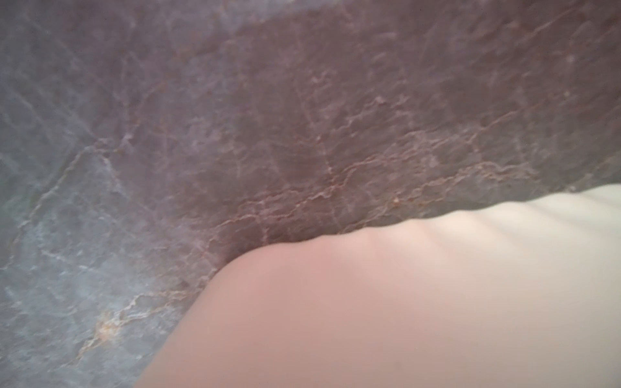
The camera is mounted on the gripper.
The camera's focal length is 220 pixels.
> Camera distance of the point at <167, 187>?
8.3 cm
> Estimate the camera's range to the point at <213, 126>.
7.5 cm
> What's the straight distance from the point at <213, 126> over to the point at <469, 147>?
8.8 cm
> Please report the distance between the lens and the point at <179, 53>.
6.8 cm
> How far does the point at <469, 147> lie from the point of view of this shot?
7.5 cm
> How much more distant from the viewpoint is the point at <145, 342> than the point at <431, 113>?
3.9 cm
